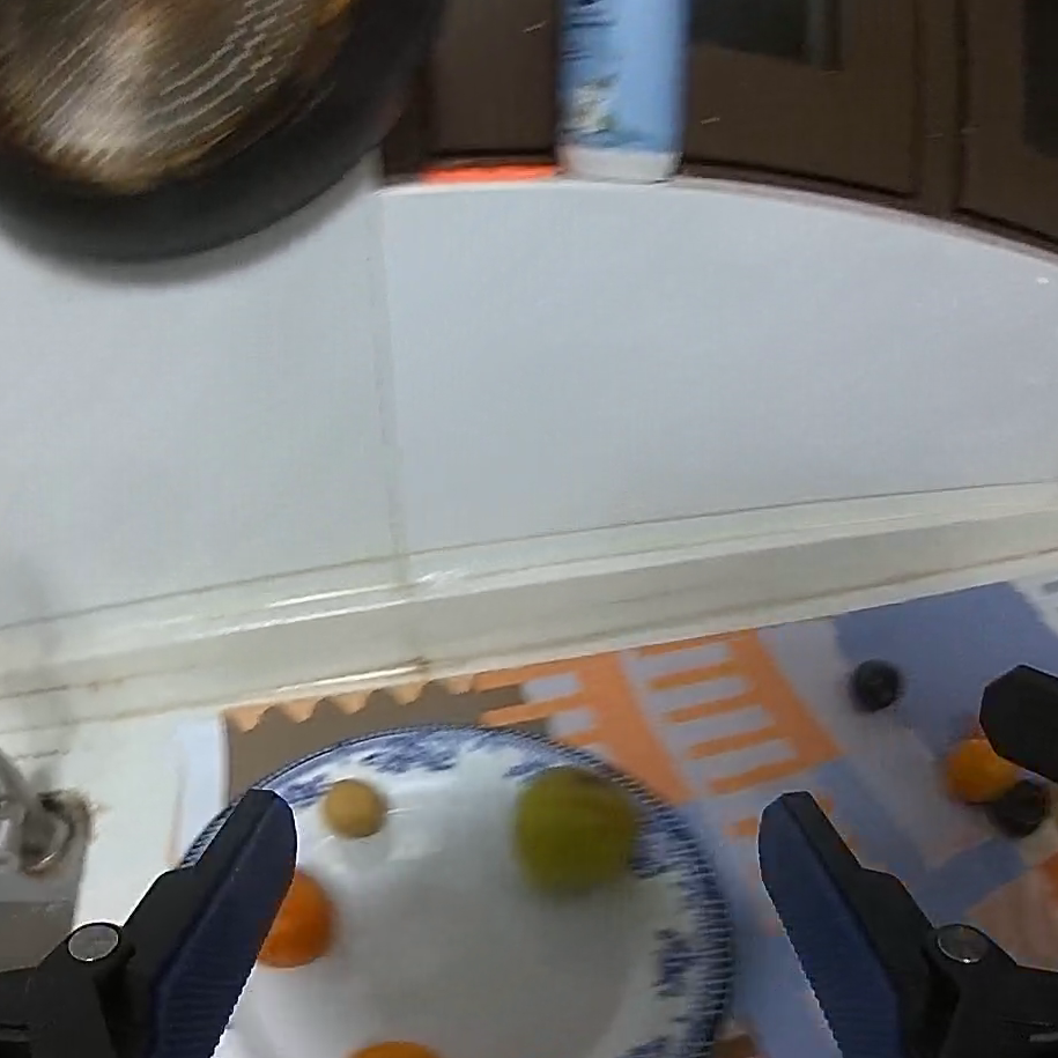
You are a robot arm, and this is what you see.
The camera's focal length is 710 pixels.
1. For a person standing opposite the camera and facing it, which side of the green-yellow fruit at (572, 841) is the small tan fruit at (352, 808) on from their point of view, left or right?
right
2. If I want to set a napkin beside the green-yellow fruit at (572, 841) on the side away from the small tan fruit at (352, 808), which side of the green-yellow fruit at (572, 841) is that in the image, right or left?
right
3. When handing tools across in bottom-to-top image order, which of the soap bottle at (621, 26) or the small tan fruit at (352, 808) passes over last?
the soap bottle
